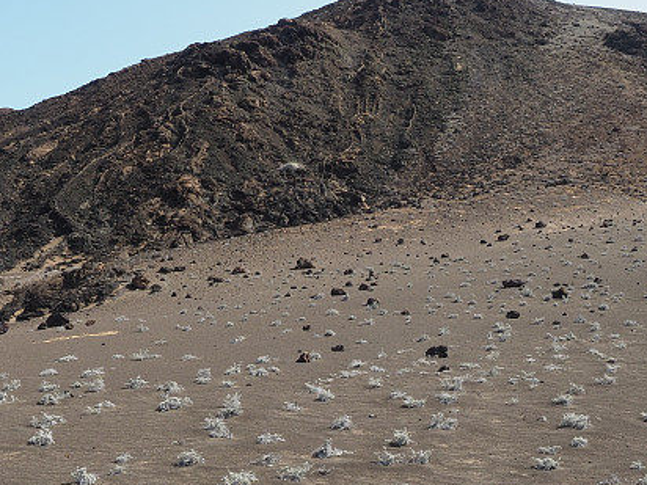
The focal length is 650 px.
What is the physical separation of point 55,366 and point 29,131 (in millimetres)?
33642

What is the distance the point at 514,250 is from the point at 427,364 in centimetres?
1426

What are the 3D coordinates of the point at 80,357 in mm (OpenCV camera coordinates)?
(-6426, 3077, 17827)

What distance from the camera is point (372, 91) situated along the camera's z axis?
1851 inches

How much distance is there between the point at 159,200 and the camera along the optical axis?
35.8 meters

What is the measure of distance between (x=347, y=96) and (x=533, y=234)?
68.6 feet

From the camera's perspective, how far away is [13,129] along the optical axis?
1905 inches

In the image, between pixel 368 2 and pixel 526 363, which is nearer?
pixel 526 363

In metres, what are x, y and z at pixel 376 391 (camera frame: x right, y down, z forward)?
(1.10, 3.04, 13.06)

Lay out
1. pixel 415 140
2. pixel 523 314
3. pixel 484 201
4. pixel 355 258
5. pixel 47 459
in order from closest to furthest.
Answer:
pixel 47 459 → pixel 523 314 → pixel 355 258 → pixel 484 201 → pixel 415 140

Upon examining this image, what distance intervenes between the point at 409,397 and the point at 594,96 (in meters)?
41.1

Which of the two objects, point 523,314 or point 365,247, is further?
point 365,247

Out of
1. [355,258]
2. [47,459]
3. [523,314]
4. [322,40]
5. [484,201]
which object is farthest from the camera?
[322,40]

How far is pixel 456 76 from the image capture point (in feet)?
165

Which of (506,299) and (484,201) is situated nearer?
(506,299)

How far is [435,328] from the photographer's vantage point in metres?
17.9

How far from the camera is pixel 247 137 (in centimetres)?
4002

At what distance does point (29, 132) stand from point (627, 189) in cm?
3817

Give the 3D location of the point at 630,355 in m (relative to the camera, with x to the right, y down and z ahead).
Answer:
(7.08, 2.60, 14.30)

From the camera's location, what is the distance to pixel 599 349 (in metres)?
15.0

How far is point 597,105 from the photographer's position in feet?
147

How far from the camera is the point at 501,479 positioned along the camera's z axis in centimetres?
867

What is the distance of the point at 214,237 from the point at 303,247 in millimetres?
5214
